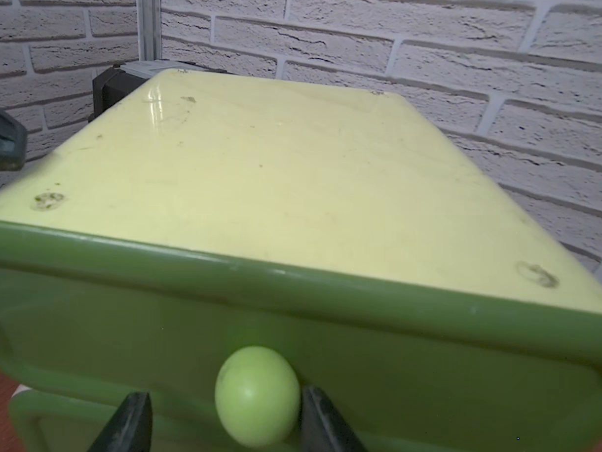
depth to the top drawer at pixel (435, 391) = 106mm
depth to the round knob at pixel (257, 395) = 84mm
depth to the spot at (540, 437) = 115mm
depth to the spot at (273, 258) = 88mm
depth to the spot at (465, 282) = 96mm
